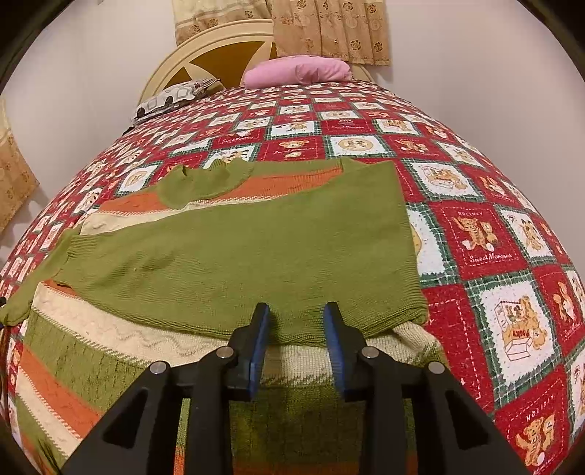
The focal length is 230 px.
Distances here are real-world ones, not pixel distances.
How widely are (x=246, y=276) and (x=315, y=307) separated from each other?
0.162ft

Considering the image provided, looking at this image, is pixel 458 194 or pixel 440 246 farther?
pixel 458 194

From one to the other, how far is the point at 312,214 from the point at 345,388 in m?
0.136

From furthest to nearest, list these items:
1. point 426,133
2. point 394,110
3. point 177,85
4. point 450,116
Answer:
point 450,116
point 177,85
point 394,110
point 426,133

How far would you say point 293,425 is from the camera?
0.081 m

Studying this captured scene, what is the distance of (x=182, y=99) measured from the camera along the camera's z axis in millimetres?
950

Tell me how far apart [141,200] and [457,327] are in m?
0.343

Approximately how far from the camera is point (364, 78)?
1.120 meters

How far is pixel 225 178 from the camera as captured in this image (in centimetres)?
24.0

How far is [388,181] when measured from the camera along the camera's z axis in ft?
0.598

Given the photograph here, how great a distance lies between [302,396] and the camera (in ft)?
0.297

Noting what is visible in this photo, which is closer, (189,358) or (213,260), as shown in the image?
(189,358)

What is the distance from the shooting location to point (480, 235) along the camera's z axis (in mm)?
148

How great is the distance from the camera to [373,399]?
5.1cm

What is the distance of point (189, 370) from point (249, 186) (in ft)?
0.624

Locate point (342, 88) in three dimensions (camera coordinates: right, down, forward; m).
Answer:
(0.188, -0.640, 0.688)

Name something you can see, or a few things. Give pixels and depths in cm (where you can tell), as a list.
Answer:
- small knit sweater [233,256]: 15.5 cm
- headboard [215,48]
- pink pillow [298,71]: 79.9 cm
- patterned pillow [171,97]: 95.2 cm

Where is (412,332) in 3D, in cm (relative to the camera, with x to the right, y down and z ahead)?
(5.9, 4.0, 9.7)
